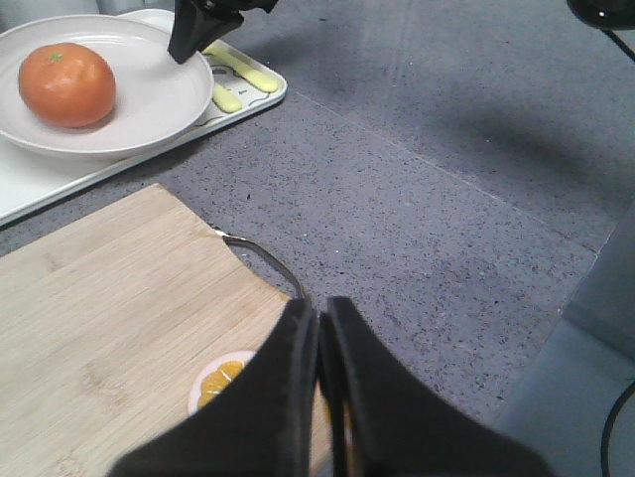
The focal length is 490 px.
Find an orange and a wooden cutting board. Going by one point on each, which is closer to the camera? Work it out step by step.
Orange: pixel (64, 79), depth ≈ 41.5 cm
Wooden cutting board: pixel (122, 302), depth ≈ 31.0 cm
Compare the depths: 31.0 < 41.5
Closer to the camera: wooden cutting board
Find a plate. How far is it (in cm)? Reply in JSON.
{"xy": [164, 94], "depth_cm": 50.9}
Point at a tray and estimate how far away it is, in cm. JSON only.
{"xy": [34, 179], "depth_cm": 40.2}
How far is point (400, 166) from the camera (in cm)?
45.5
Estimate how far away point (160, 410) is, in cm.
26.4
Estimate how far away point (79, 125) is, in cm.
43.9
